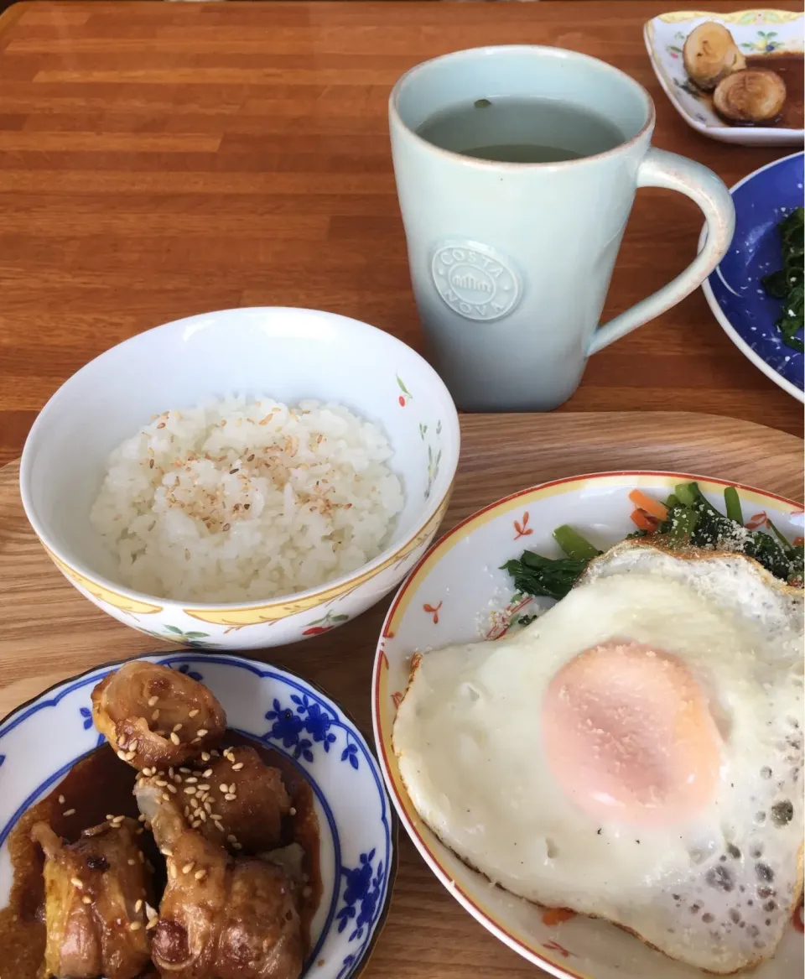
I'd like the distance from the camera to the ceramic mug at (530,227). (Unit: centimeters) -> 34.0
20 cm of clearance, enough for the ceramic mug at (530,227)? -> Yes
